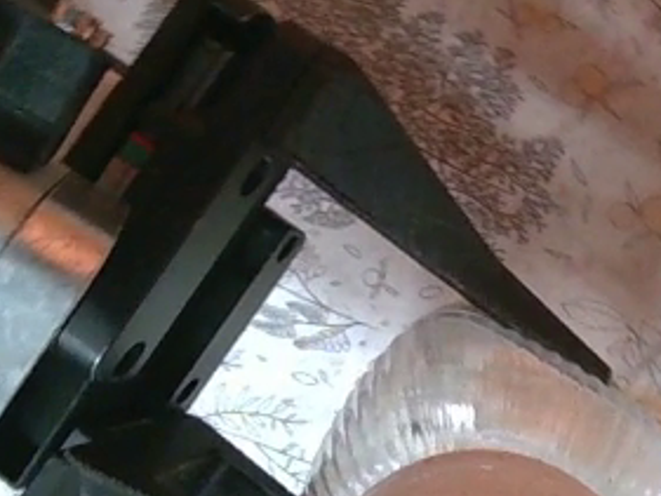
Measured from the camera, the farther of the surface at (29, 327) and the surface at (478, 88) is the surface at (478, 88).
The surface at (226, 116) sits 15.8cm from the camera.
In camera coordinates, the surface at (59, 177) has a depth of 11.4cm.
